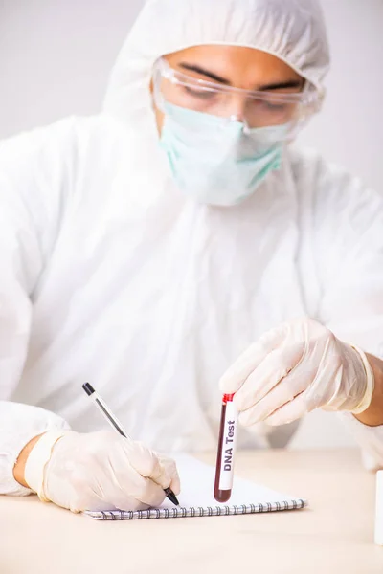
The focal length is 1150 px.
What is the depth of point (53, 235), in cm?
124.1
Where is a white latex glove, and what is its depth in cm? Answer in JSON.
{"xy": [98, 473], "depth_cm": 92.1}
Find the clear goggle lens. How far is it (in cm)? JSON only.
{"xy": [232, 100], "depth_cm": 124.1}
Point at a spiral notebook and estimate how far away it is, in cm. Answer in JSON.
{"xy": [205, 498], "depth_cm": 96.7}
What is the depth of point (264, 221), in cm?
134.5
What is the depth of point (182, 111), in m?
1.249
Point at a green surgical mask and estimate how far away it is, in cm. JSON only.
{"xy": [218, 155], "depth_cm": 123.8}
